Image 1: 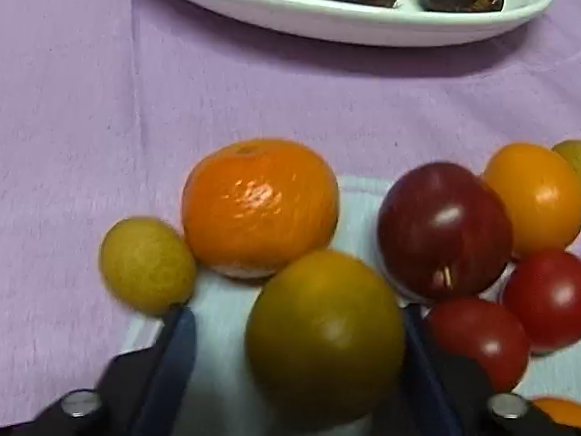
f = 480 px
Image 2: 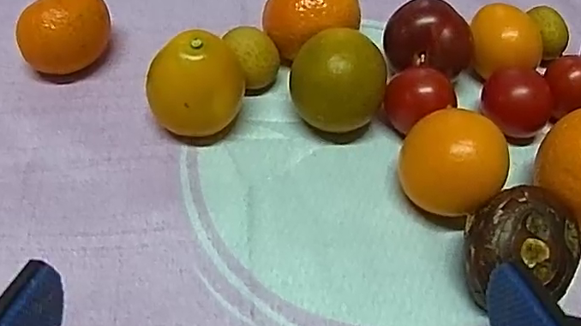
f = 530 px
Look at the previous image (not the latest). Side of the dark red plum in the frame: right.
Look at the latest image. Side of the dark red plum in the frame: right.
